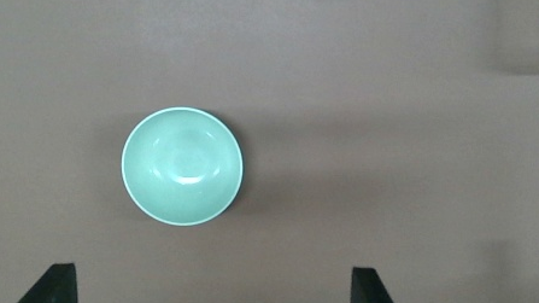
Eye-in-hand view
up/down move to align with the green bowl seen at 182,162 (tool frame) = Down: 2 inches
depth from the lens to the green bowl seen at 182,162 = 22 inches
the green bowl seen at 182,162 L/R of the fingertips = Left
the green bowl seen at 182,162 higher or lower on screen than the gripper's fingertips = Higher
